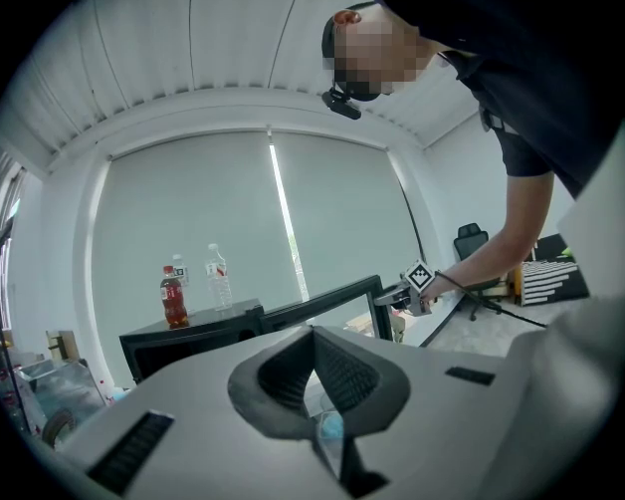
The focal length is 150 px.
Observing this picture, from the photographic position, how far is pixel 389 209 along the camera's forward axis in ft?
5.475

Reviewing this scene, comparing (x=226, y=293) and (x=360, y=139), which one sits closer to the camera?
(x=226, y=293)

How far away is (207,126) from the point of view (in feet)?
3.335

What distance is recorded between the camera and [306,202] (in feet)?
4.185

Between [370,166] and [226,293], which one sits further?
[370,166]

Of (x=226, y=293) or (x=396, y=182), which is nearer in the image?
(x=226, y=293)

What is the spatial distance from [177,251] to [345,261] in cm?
132.0

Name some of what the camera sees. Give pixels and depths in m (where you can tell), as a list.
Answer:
- office chair (471,238)
- red bottle (174,298): 0.312 m
- clear bottle (219,278)

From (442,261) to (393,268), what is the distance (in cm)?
81.7

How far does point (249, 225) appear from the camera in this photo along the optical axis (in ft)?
3.503

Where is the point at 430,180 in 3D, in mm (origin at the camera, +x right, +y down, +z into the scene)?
(1874, -1105, 1942)

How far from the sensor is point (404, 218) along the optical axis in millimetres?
1751

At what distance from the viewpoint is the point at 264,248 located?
3.525ft

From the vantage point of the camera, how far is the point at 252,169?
1162mm

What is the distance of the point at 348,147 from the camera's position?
165.9cm

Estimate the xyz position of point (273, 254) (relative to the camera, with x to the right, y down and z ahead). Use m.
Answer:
(-0.290, 0.033, 1.089)

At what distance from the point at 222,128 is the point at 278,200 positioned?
960 millimetres

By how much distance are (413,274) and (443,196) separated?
2.693m
